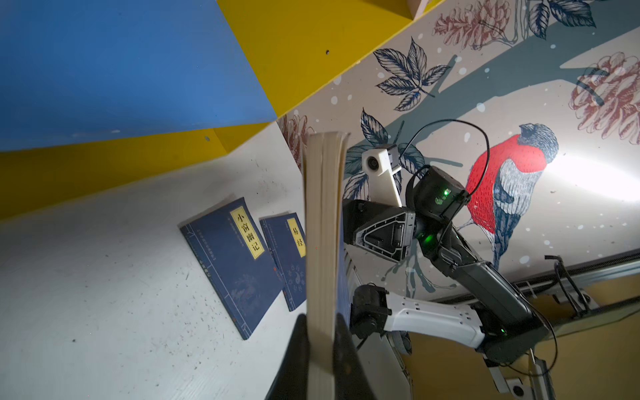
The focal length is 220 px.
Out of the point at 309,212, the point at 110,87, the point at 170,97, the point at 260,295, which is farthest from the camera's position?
the point at 260,295

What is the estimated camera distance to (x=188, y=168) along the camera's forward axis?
0.377m

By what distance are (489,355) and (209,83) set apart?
2.077ft

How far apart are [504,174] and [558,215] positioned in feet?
0.578

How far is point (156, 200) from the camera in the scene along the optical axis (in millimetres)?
311

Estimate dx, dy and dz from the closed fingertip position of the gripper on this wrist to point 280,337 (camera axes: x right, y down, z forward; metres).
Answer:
(-0.069, 0.190, 0.313)

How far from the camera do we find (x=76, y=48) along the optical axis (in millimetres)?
158

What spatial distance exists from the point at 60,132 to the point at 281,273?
1.272 ft

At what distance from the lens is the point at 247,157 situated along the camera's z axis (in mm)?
536

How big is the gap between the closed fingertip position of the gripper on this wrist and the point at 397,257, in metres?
0.224

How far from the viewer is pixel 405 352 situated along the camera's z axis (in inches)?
31.86

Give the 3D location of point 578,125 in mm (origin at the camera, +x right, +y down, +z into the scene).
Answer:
(639, -160, 553)

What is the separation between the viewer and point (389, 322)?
18.18 inches

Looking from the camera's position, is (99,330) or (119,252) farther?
(119,252)

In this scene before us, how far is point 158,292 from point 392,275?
0.726m

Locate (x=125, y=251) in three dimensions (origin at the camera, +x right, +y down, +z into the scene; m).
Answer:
(-0.222, 0.061, 0.258)

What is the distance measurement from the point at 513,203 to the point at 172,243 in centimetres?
82.1

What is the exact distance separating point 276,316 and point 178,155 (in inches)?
12.35

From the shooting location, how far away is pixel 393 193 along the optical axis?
323 mm

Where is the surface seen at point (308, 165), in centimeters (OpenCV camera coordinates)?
(-0.3, -0.9, 7.4)

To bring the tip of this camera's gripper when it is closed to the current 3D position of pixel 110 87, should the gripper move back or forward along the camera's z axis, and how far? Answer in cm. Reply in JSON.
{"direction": "forward", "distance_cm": 7.4}

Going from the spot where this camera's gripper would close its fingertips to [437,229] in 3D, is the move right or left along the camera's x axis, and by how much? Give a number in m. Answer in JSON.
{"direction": "right", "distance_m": 0.196}

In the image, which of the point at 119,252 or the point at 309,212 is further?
the point at 119,252

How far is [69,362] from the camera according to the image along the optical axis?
0.637 feet

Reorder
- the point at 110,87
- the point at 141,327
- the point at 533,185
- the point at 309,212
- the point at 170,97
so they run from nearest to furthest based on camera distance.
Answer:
1. the point at 309,212
2. the point at 110,87
3. the point at 170,97
4. the point at 141,327
5. the point at 533,185

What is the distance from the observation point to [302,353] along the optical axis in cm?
7.2
